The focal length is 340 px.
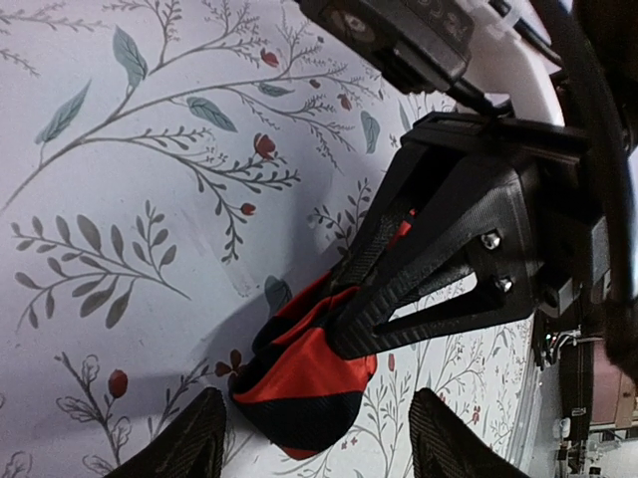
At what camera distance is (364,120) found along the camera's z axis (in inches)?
7.87

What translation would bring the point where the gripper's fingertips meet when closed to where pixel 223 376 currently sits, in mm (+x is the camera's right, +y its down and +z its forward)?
(-30, -6, 7)

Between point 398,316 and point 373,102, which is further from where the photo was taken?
point 373,102

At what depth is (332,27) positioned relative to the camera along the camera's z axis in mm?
92

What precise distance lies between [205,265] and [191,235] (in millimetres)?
11

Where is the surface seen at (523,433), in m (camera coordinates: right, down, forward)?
(0.265, 0.255, 0.327)

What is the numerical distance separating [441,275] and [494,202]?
0.054 metres

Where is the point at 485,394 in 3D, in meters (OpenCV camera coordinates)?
(0.149, 0.141, 0.250)

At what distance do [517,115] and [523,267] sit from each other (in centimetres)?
5.3

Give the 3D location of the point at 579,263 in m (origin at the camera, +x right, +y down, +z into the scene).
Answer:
(0.085, 0.009, 0.087)

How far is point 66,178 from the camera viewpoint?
0.259 feet

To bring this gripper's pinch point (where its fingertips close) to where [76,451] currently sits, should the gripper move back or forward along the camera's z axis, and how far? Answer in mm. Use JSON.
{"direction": "back", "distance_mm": 32}

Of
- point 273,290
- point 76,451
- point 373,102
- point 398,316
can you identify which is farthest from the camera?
point 373,102

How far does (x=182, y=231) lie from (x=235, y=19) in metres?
0.112

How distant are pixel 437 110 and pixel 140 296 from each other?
31.8 cm

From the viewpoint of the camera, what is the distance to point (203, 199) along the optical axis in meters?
0.112

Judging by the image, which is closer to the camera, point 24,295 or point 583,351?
point 24,295

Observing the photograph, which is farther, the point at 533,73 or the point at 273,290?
the point at 273,290

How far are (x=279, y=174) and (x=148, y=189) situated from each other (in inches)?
2.26

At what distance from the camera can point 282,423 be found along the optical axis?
9.2cm

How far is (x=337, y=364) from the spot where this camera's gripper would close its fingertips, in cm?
1.8

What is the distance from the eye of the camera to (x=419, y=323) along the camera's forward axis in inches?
4.52

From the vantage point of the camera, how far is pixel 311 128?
16.2 cm

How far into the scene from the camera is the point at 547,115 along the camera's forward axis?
88 mm

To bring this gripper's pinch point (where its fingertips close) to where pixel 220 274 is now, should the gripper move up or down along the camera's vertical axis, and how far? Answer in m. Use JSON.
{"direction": "up", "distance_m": 0.038}

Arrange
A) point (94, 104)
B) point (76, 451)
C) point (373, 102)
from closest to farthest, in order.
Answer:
point (76, 451), point (94, 104), point (373, 102)

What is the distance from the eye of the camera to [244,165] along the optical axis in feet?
0.419
